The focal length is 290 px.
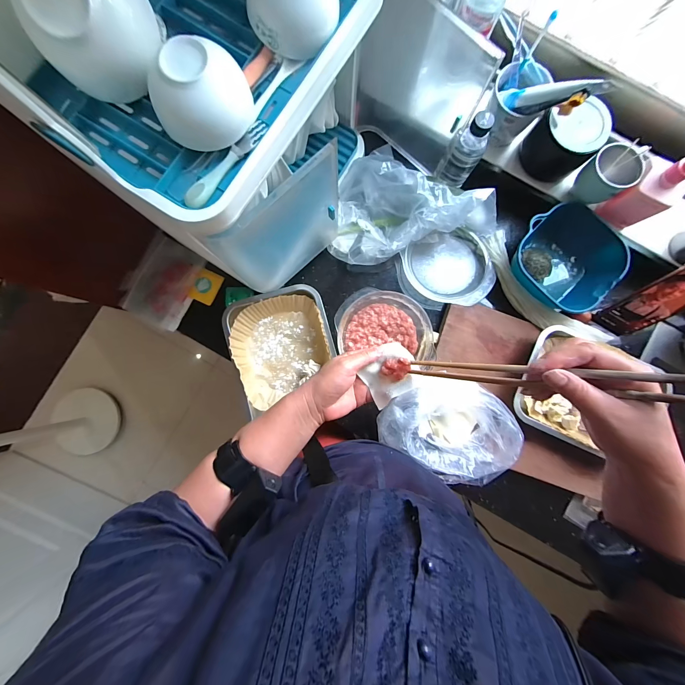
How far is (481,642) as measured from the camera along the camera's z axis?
19.2 centimetres

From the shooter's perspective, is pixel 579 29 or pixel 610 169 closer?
pixel 610 169

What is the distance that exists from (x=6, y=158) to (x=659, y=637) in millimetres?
930

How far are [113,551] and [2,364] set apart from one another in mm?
1686

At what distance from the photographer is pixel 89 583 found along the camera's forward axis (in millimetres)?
232

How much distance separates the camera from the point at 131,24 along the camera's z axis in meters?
0.261

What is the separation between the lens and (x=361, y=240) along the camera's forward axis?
590 millimetres

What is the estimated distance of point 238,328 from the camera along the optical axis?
55.0cm

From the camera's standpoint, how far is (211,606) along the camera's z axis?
0.194m

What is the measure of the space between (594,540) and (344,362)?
28.8 cm

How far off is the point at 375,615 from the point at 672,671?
0.884ft

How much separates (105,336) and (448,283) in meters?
1.445

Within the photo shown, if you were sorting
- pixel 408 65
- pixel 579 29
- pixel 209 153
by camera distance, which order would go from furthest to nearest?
pixel 579 29
pixel 408 65
pixel 209 153

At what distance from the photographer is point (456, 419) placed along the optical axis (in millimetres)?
519

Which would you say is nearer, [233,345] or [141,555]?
[141,555]

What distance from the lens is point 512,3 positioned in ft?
1.915

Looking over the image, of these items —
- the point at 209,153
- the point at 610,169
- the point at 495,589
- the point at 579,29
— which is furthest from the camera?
the point at 579,29

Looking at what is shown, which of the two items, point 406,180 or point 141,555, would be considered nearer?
point 141,555

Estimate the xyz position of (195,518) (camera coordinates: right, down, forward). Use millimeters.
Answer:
(-157, 188, 311)

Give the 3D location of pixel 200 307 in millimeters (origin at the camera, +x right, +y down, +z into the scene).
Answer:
(-281, -70, 577)

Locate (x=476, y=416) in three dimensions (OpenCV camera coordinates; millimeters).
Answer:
(238, 131, 518)

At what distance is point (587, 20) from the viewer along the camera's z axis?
1.849 feet

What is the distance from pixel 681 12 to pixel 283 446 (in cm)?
95.5
